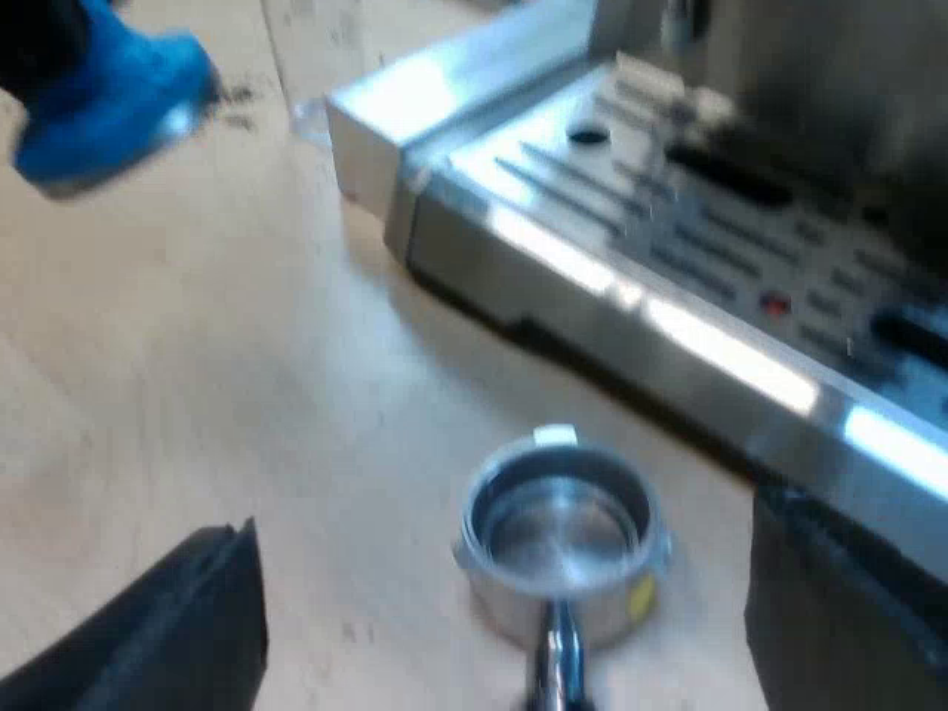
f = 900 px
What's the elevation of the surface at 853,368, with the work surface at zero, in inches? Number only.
2.2
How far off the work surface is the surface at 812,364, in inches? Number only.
2.2
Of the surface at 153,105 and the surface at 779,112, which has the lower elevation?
surface at 779,112
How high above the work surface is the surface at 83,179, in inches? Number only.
5.8
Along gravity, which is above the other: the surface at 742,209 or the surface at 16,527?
surface at 742,209
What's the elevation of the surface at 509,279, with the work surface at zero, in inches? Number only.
1.4
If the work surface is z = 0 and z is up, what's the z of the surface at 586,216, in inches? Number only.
2.2
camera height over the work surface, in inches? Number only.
10.4
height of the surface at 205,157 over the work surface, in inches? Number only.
0.0
